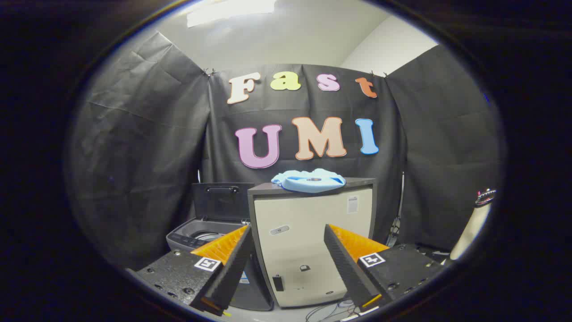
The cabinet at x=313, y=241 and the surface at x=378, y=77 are sixty-two inches apart.
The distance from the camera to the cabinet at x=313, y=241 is fourteen inches.
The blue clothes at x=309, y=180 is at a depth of fourteen inches.
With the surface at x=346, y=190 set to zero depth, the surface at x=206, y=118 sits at nineteen inches.
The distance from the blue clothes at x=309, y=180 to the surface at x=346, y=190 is four inches.
